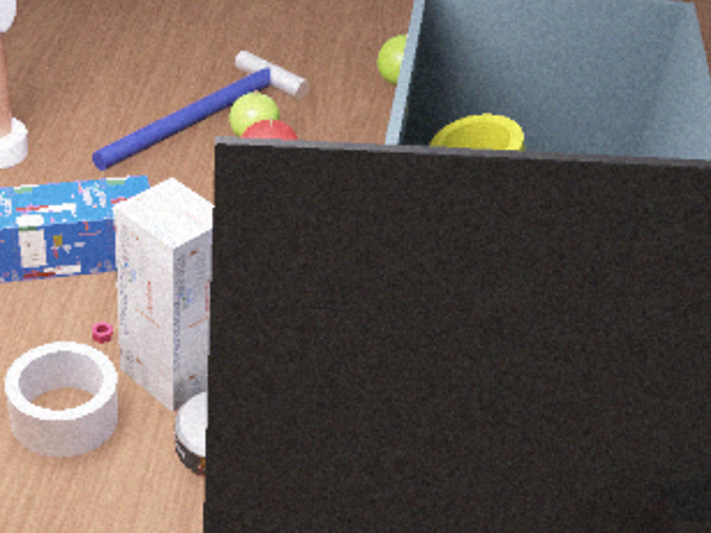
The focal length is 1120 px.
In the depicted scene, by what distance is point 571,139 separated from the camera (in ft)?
4.612

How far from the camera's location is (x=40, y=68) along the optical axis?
1491mm

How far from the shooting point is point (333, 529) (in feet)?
2.188

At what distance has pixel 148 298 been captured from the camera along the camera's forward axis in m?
0.968

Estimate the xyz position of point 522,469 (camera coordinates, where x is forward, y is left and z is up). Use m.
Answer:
(0.639, -0.093, -0.114)

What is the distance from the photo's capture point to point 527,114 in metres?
1.392

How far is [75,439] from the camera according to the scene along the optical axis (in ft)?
3.150

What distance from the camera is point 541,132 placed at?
1.405 m

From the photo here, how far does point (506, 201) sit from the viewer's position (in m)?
0.522

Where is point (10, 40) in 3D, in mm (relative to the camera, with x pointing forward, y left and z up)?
(1542, 482, 318)

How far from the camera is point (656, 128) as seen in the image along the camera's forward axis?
51.94 inches

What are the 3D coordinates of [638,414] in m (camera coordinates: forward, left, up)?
(0.614, -0.149, -0.079)
